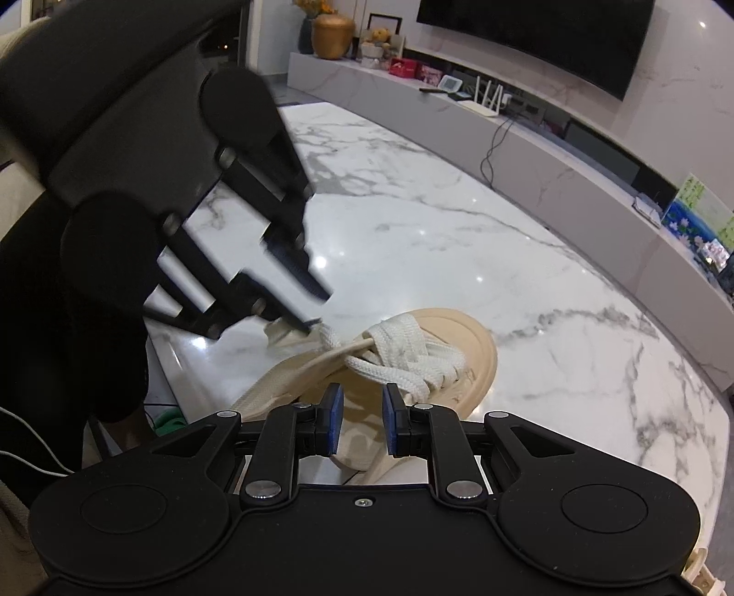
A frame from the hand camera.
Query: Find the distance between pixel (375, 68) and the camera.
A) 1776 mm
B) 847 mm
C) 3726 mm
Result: A
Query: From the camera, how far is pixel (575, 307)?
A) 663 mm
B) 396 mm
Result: B
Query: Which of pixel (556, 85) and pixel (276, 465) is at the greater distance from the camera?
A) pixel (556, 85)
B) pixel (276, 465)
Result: A
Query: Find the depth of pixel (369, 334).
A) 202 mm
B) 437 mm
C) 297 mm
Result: A
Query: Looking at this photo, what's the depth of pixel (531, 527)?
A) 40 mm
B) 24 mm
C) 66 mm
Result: A
